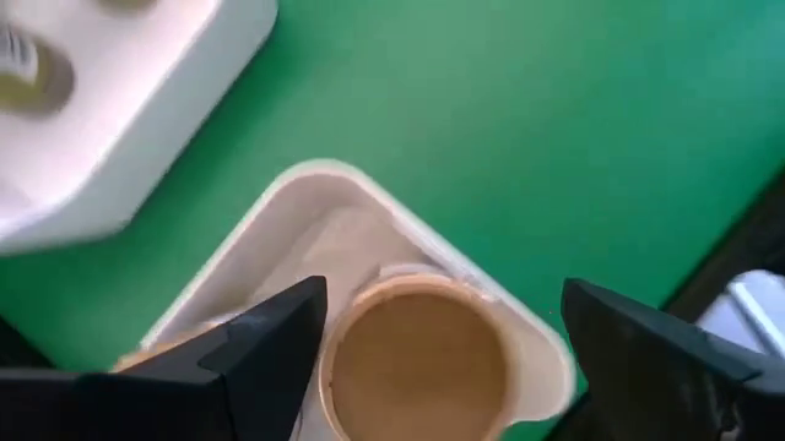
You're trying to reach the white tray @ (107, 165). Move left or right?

left

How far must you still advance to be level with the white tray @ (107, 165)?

8.3 centimetres

